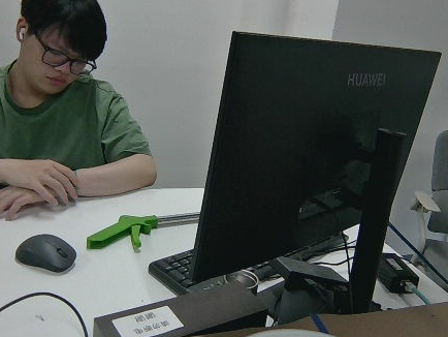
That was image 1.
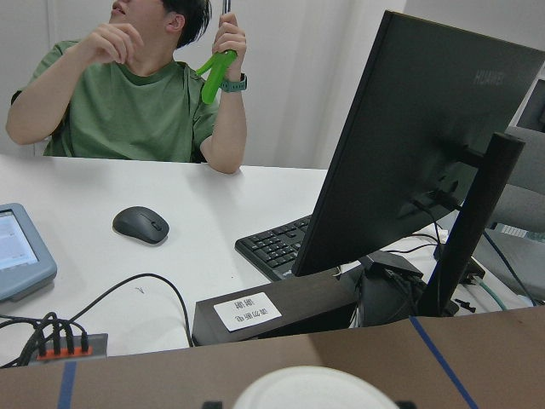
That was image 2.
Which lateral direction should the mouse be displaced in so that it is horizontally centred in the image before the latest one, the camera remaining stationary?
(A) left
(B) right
B
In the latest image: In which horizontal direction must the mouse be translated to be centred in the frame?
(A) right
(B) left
A
